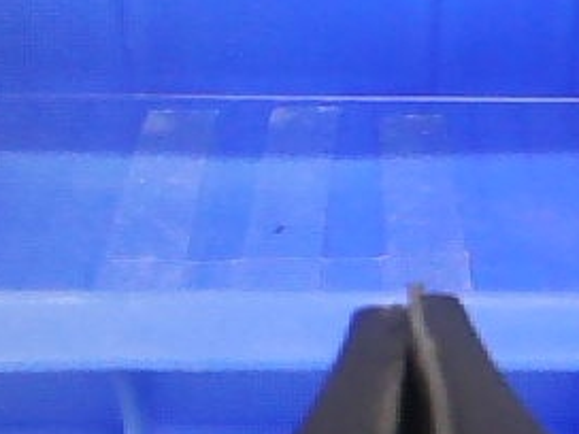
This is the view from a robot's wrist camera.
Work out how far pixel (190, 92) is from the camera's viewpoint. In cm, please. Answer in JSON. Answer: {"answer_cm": 45.9}
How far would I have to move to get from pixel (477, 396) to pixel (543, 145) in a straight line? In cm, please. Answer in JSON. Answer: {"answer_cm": 34.8}
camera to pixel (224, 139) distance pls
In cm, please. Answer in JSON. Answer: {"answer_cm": 43.7}
